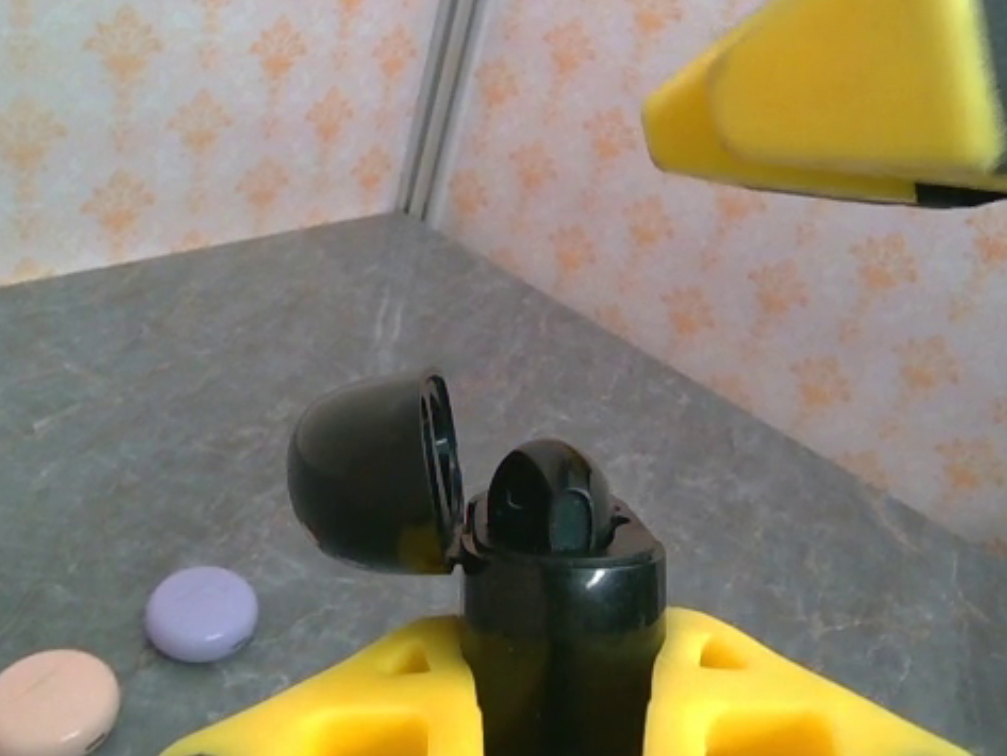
### Along the viewing direction, how far away is the lilac round case at pixel (203, 610)?
a: 39 cm b: 78 cm
a

### Grasp planning: width of the lilac round case at pixel (203, 610)?
a: 5 cm b: 3 cm
a

